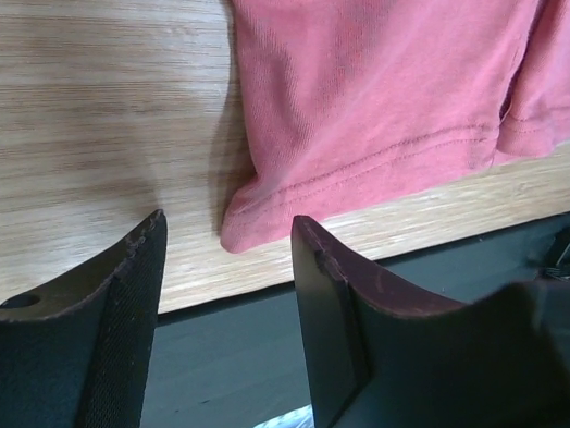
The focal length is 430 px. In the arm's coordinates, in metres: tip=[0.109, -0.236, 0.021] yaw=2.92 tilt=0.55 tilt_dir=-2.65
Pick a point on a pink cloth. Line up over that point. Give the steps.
Pink cloth: pixel (412, 45)
Going straight down, the gripper lands at: (216, 204)
Offset right in the image: about 0.080 m
Offset up in the image: about 0.052 m
Image right, in the arm's axes = (cos(yaw), sin(yaw)) = (cos(2.92), sin(2.92)) = (-0.976, 0.220)
Image up, in the arm's axes = (-sin(yaw), cos(yaw)) = (-0.220, -0.976)
Move = offset right * image right + offset up * image up = 0.080 * (-0.976, 0.220) + 0.052 * (-0.220, -0.976) = (-0.090, -0.033) m
Target = tip + move = (0.109, -0.236) + (-0.090, -0.033) = (0.019, -0.269) m
Length of the move = sqrt((-0.090)^2 + (-0.033)^2) = 0.096 m
Lined up before moving (within 0.02 m)? 0.096 >= 0.02, so no
